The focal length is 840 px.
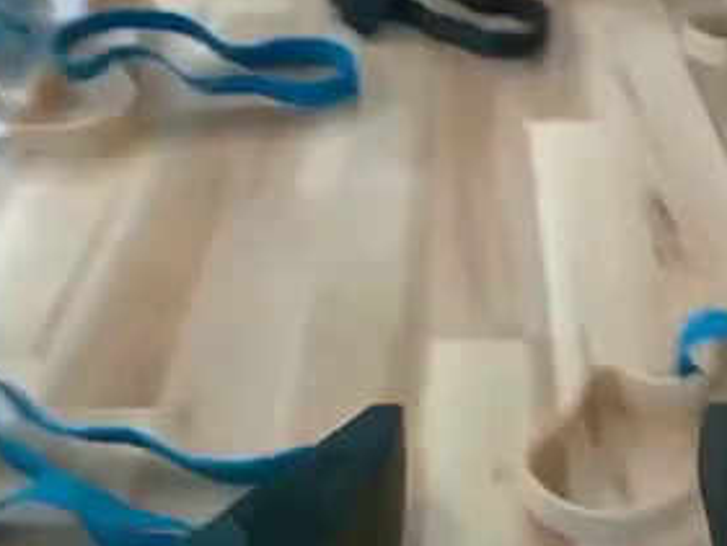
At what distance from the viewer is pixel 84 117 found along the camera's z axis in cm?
41.0

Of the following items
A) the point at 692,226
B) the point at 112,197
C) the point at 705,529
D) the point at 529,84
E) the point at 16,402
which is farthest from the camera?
the point at 529,84

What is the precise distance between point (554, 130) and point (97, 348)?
21.9cm

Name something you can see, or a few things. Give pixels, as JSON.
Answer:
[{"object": "tan band", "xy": [598, 472]}]

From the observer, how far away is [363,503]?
0.264 feet

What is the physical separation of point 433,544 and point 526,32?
293 millimetres

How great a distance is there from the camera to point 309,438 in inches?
10.47

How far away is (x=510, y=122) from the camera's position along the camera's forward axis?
15.52 inches

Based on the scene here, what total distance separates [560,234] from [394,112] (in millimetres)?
117

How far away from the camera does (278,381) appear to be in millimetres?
285

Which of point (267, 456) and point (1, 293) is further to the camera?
point (1, 293)

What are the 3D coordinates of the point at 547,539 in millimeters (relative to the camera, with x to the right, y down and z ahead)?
(53, 76, 232)

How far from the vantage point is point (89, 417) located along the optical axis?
0.28 meters

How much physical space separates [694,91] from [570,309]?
177 millimetres

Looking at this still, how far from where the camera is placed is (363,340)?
0.30 meters

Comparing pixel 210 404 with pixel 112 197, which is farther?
pixel 112 197

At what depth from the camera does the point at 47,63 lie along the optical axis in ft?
1.43

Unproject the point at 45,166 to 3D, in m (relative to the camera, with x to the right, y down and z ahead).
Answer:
(-0.136, -0.046, 0.391)
